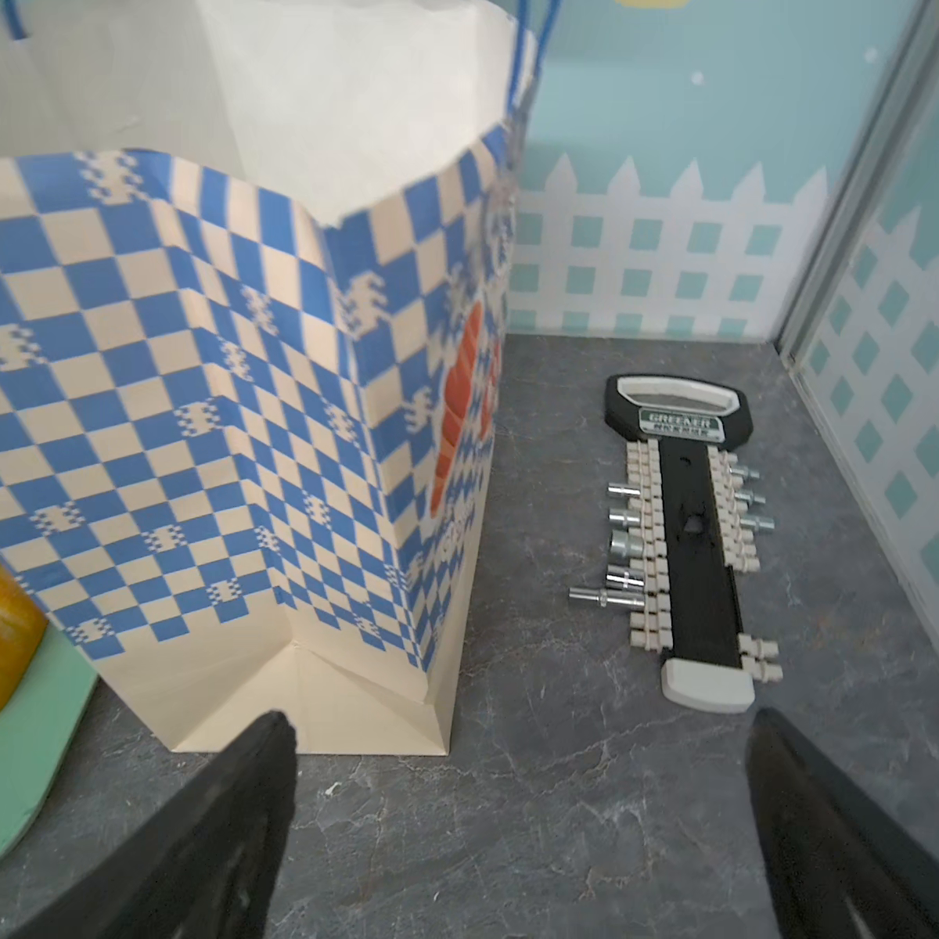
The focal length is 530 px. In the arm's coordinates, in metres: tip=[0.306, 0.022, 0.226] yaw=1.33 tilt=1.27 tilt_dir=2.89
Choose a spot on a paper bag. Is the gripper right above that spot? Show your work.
Paper bag: pixel (181, 379)
Spot straight below the gripper: (495, 925)
Error right in the picture ≈ -0.104 m
Error up in the picture ≈ 0.102 m
Picture right, in the arm's axes = (cos(yaw), sin(yaw)) = (cos(1.33), sin(1.33)) = (0.238, 0.971)
Picture up, in the arm's axes = (-sin(yaw), cos(yaw)) = (-0.971, 0.238)
Move = error right · picture right + error up · picture up = -0.104 · (0.238, 0.971) + 0.102 · (-0.971, 0.238) = (-0.124, -0.077) m
Target = tip + move = (0.306, 0.022) + (-0.124, -0.077) = (0.182, -0.055) m
Distance to move = √((-0.124)² + (-0.077)²) = 0.146 m
Lined up (within 0.02 m)? 0.146 ≥ 0.02, so no
